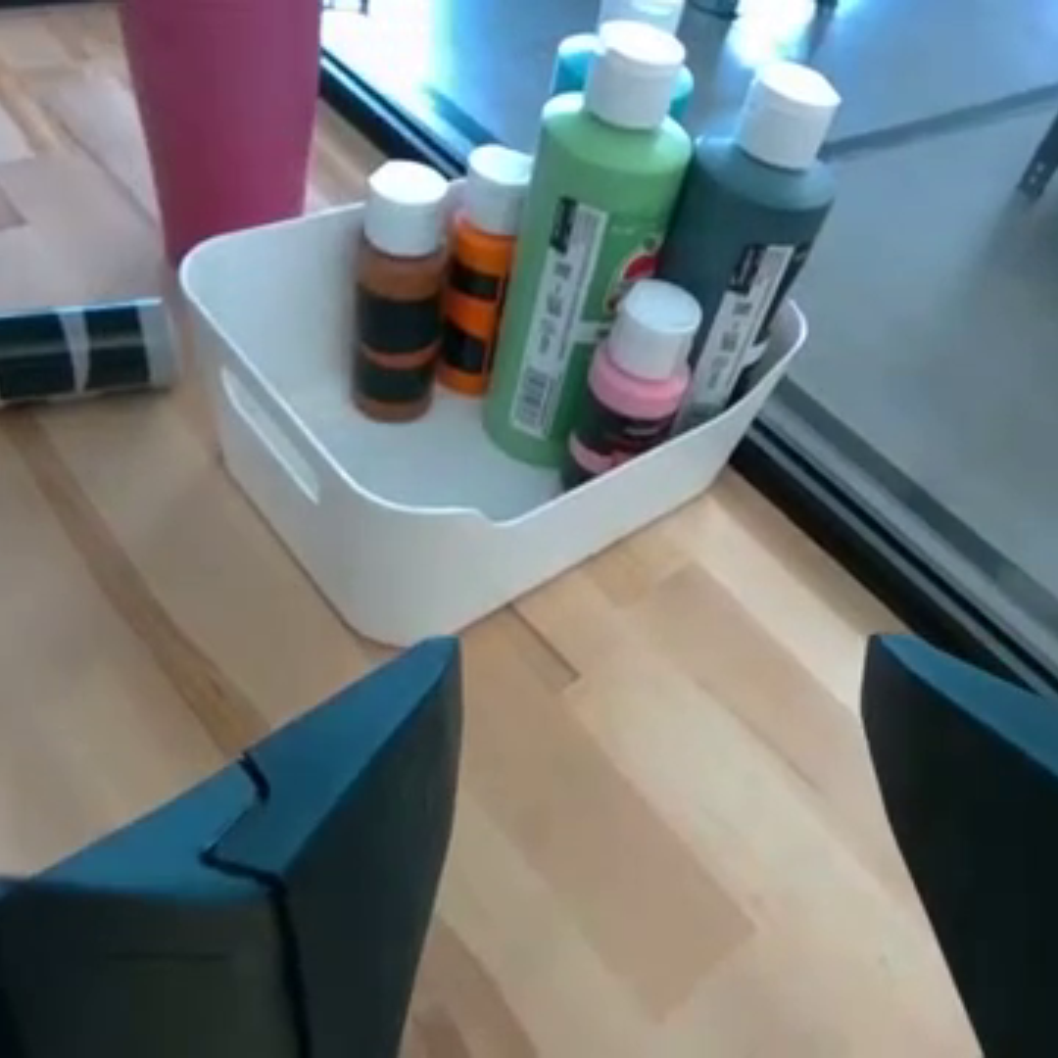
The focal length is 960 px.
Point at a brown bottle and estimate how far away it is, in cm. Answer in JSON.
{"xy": [401, 254], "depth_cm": 33.2}
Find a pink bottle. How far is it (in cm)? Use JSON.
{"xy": [224, 54], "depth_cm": 34.5}
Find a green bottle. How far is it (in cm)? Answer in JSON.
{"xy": [615, 148], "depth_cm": 29.2}
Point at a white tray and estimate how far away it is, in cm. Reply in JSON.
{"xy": [427, 527], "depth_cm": 26.2}
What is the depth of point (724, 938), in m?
0.28
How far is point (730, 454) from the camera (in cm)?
39.3
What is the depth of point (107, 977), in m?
0.04
